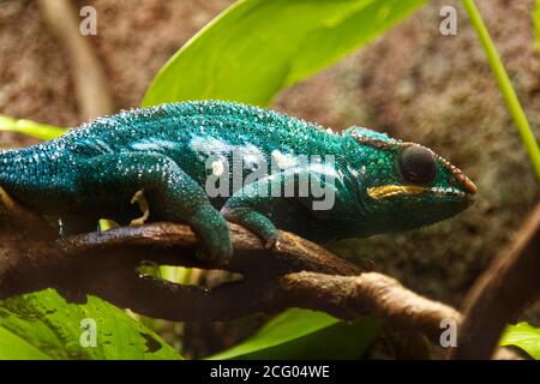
**Compute the depth of the green leaf seen at (305,337) in camera coordinates. Use centimeters.**
38.1 cm.

